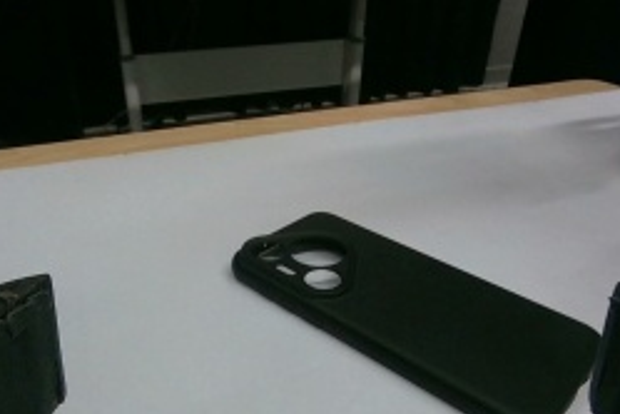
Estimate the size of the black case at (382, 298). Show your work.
Real size ≈ 15.9 cm
Opposite edges: (260, 237), (574, 395)
Size in pixels = √((574 - 260)² + (395 - 237)²) = 352 px
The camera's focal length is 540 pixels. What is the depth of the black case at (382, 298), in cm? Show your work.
Distance = focal length × real size / size in pixels = 540 × 15.9 / 352 = 24.4 cm
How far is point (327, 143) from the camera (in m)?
0.435
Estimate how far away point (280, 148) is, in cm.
42.3
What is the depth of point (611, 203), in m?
0.353
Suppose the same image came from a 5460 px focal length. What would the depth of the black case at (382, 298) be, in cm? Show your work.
Distance = focal length × real size / size in pixels = 5460 × 15.9 / 352 = 246.6 cm
